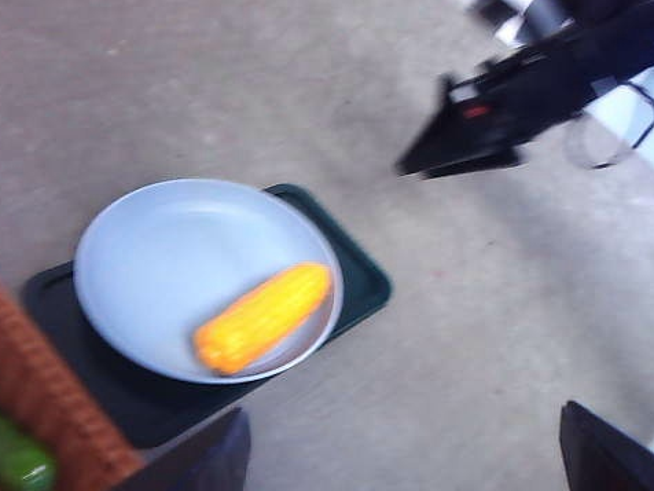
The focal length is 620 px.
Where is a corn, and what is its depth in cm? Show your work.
Location: (263, 317)
Edge pixels: (247, 291), (282, 339)
Size in the image = √((282 - 247)² + (339 - 291)²) = 59 px
Physical size ≈ 5.0 cm
Depth = focal length × physical size / size in the image = 620 × 5.0 / 59 = 52.5 cm
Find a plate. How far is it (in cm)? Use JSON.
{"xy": [164, 251], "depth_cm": 54.3}
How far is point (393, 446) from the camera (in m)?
0.506
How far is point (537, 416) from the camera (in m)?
0.578
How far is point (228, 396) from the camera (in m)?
0.479
